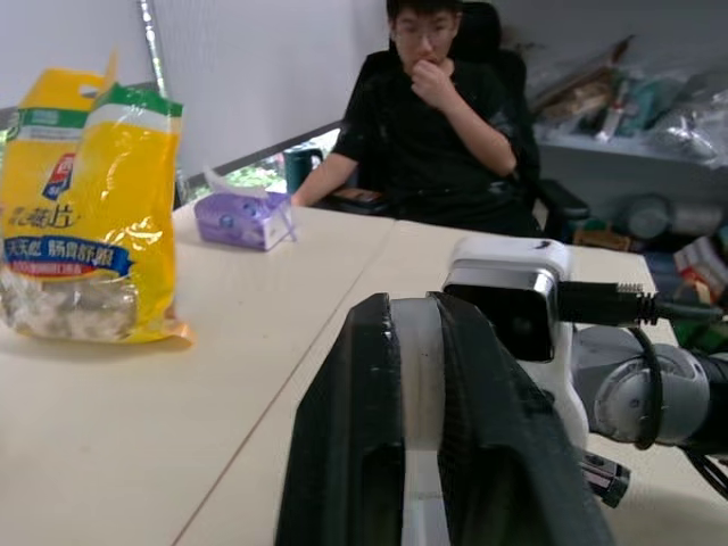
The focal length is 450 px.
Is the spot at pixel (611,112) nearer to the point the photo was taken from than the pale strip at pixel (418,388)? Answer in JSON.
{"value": false}
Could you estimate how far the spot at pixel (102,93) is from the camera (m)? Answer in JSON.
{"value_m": 0.470}
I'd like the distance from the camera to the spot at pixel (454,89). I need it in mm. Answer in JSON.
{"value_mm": 1081}
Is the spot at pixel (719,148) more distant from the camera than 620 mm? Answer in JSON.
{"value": true}
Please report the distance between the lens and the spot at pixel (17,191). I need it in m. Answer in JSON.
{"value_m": 0.466}
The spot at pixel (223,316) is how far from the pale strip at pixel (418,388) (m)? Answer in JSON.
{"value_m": 0.464}
